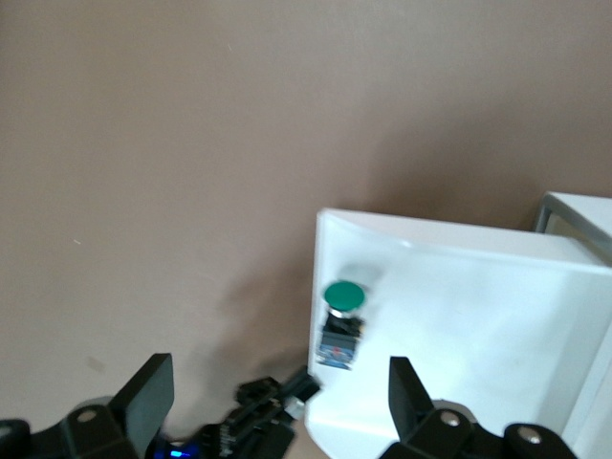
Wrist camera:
1. So how far away from us is the spot at pixel (52, 302) in this picture? Give it in cm. Reply in plain English.
The distance between the lens and the spot at pixel (52, 302) is 54.4 centimetres.
2. Quick one: depth of the spot at pixel (104, 285)? Give it in cm. Reply in plain English.
The spot at pixel (104, 285) is at a depth of 51.0 centimetres.
3. Verify: the spot at pixel (151, 388) has smaller depth from the camera than the spot at pixel (309, 298).
Yes.
4. How far is the spot at pixel (309, 298) located from the spot at pixel (169, 381)? Give it in cm. Reply in plain English.
distance from the spot at pixel (309, 298) to the spot at pixel (169, 381) is roughly 30.9 centimetres
5. Tell me the distance from the viewpoint to the spot at pixel (136, 422). Give it in cm. Reply in plain English.
Seen from the camera, the spot at pixel (136, 422) lies at a depth of 11.8 centimetres.
6. How far from the camera would you say the spot at pixel (169, 381) is? Give it in cm. Reply in plain English.
The spot at pixel (169, 381) is at a depth of 14.9 centimetres.
7. the depth at the spot at pixel (133, 318)? Give it in cm. Reply in plain English.
In this image, the depth of the spot at pixel (133, 318) is roughly 52.3 centimetres.
